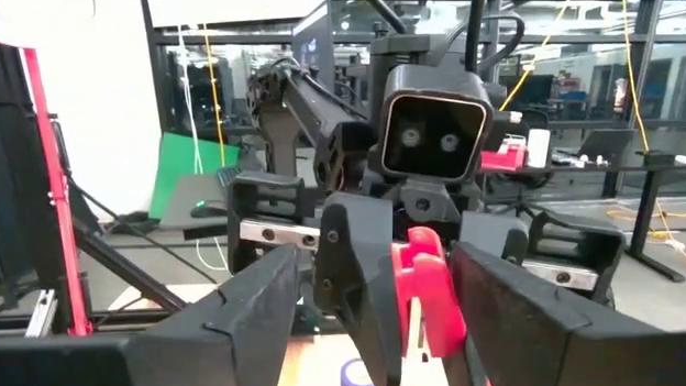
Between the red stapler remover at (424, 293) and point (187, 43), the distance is four hundred eight centimetres.
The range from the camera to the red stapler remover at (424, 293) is ten centimetres.
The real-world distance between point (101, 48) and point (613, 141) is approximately four hundred twenty-six centimetres.
